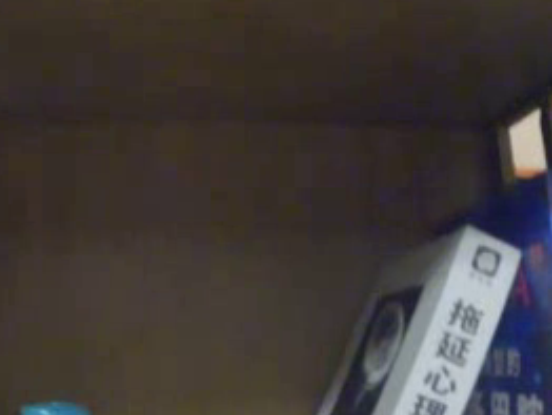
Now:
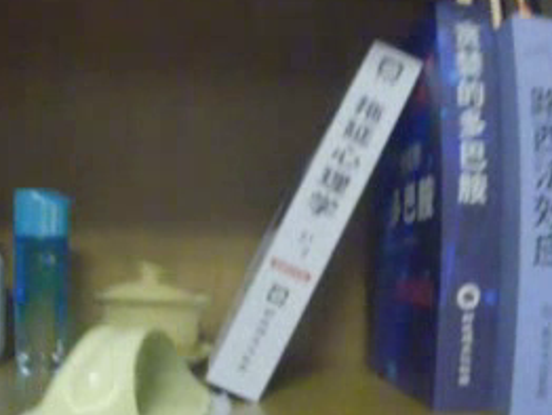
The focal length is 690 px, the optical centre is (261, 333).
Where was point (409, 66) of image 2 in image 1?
[508, 257]
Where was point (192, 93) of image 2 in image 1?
[216, 253]
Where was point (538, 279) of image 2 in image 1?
out of view
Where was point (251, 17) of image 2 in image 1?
[279, 157]
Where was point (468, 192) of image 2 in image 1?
out of view
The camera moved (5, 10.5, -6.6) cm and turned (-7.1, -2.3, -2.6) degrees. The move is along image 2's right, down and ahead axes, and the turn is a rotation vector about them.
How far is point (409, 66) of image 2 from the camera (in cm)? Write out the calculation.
Same point in image 1: (508, 257)
Lens distortion: too large to triangulate
Estimated depth ~ 38.8 cm
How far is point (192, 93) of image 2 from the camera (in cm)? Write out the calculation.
Same point in image 1: (216, 253)
Lens distortion: too large to triangulate
Estimated depth ~ 55.2 cm
